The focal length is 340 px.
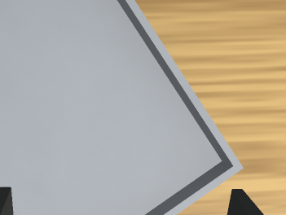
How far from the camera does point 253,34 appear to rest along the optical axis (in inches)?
8.60

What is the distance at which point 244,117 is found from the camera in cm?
21.9

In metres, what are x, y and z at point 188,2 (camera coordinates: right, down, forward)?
(0.027, -0.064, 0.209)

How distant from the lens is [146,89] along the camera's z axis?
20.3 centimetres

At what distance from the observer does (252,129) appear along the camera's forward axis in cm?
22.0

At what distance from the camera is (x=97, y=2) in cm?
19.5

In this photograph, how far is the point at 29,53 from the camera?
188mm

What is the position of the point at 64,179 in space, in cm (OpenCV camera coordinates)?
(-4.7, 4.3, 19.5)

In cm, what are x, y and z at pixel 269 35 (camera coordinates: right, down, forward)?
(7.7, -4.5, 22.0)

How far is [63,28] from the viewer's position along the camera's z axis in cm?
19.2

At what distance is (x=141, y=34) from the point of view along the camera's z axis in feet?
0.648

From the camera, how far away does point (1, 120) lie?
0.186 m
